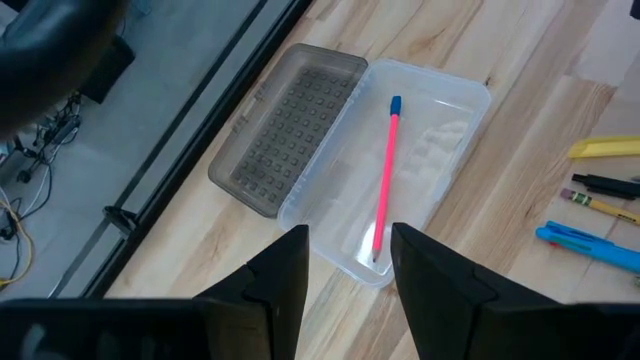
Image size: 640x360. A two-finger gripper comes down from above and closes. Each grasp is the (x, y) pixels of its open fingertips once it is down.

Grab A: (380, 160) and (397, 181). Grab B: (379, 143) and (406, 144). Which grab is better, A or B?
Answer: B

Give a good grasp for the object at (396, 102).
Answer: [[376, 170], [403, 171]]

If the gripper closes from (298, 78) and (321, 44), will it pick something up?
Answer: Yes

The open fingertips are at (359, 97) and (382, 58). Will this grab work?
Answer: No

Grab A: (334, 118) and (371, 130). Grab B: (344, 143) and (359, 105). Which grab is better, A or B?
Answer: A

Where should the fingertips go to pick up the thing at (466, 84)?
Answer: [[322, 133], [359, 150]]

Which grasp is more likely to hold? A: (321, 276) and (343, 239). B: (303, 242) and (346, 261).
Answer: A

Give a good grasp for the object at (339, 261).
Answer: [[332, 275], [348, 250]]

